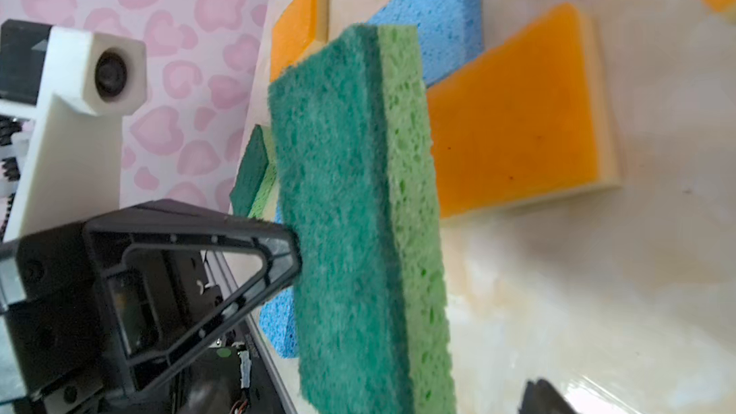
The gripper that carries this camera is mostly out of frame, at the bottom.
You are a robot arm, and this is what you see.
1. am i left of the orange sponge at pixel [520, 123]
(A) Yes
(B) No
A
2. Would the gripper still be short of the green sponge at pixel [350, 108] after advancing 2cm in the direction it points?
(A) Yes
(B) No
A
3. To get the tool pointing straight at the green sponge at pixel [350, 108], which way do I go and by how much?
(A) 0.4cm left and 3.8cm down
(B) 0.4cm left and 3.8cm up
B
